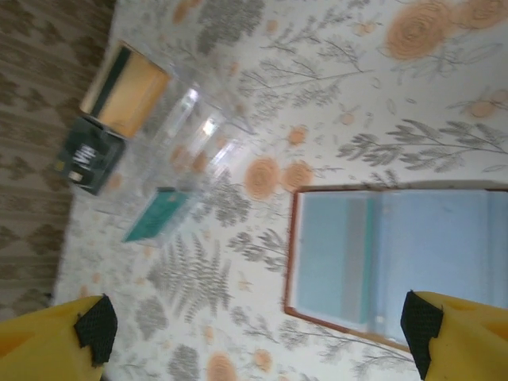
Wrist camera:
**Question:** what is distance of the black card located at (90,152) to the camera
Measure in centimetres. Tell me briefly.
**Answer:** Roughly 34.2 cm from the viewpoint.

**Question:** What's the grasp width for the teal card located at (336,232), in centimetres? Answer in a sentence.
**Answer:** I'd estimate 5.8 cm.

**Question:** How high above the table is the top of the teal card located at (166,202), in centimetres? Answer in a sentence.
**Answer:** Its top is 4.4 cm up.

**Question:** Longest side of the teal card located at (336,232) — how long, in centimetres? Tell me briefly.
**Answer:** Roughly 9.2 cm.

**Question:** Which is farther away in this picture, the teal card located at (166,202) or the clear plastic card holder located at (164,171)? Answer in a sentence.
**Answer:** The farther one is the clear plastic card holder.

